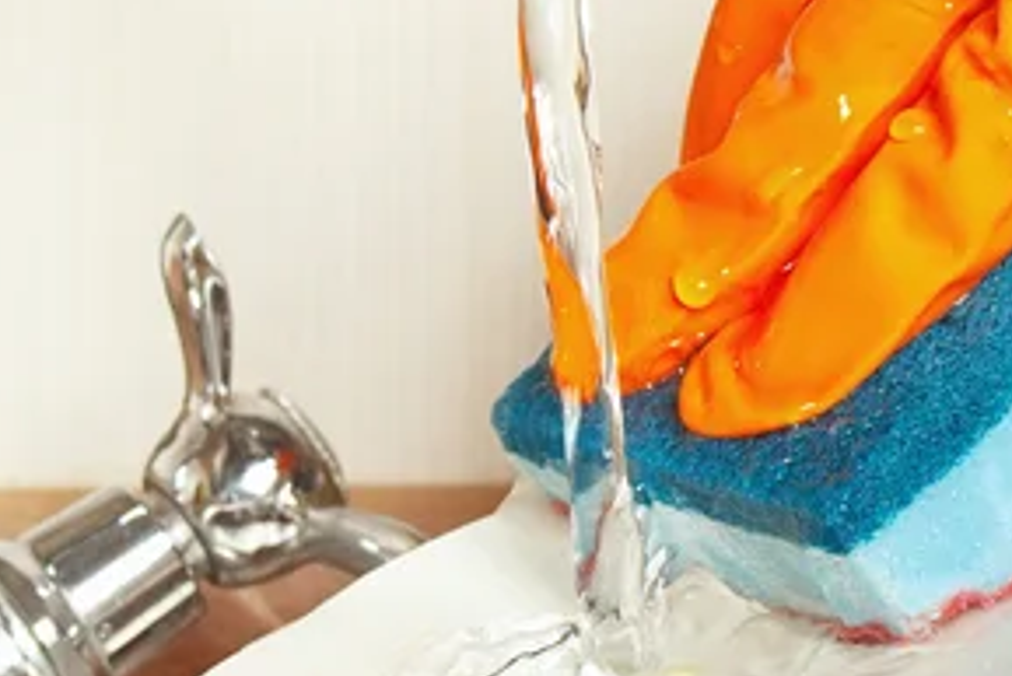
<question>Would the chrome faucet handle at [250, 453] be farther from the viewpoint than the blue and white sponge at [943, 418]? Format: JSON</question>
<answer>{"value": true}</answer>
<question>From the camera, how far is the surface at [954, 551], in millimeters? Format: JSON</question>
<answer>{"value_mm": 669}</answer>
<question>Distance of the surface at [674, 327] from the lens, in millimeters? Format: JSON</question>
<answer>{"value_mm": 713}</answer>
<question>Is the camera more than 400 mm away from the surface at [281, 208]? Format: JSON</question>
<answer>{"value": true}</answer>
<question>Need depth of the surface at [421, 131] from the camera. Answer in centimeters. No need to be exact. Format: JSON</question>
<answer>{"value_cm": 89}</answer>
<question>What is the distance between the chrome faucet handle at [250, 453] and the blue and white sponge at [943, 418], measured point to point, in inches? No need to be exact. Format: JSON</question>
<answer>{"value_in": 6}</answer>
